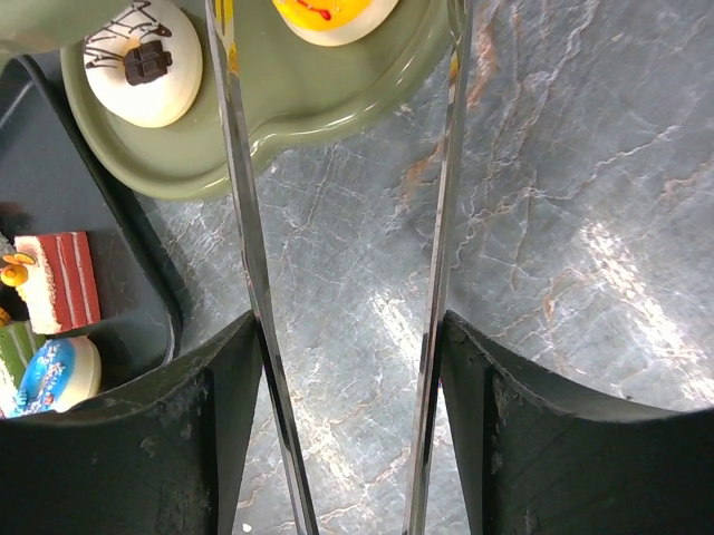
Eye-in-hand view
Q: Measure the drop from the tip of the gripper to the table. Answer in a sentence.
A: To bring its tips level with the table, the hand must descend 82 millimeters.
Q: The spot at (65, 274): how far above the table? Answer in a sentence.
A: Relative to the table, the height of the spot at (65, 274) is 22 millimeters.
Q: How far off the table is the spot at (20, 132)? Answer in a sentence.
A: Measured up from the table, the spot at (20, 132) is at 0 millimeters.
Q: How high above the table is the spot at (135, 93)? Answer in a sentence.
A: The spot at (135, 93) is 32 millimeters above the table.
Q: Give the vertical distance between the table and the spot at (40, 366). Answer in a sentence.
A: Measured up from the table, the spot at (40, 366) is at 36 millimeters.
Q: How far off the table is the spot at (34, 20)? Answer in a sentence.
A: Relative to the table, the height of the spot at (34, 20) is 140 millimeters.
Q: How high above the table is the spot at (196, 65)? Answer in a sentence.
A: The spot at (196, 65) is 17 millimeters above the table.
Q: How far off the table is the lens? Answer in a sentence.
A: The lens's height over the table is 214 millimeters.
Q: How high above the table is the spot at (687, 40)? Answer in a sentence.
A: Measured up from the table, the spot at (687, 40) is at 0 millimeters.
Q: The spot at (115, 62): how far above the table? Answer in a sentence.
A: Relative to the table, the height of the spot at (115, 62) is 34 millimeters.
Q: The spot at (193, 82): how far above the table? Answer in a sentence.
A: Measured up from the table, the spot at (193, 82) is at 17 millimeters.
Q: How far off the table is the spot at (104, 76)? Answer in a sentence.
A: Relative to the table, the height of the spot at (104, 76) is 34 millimeters.
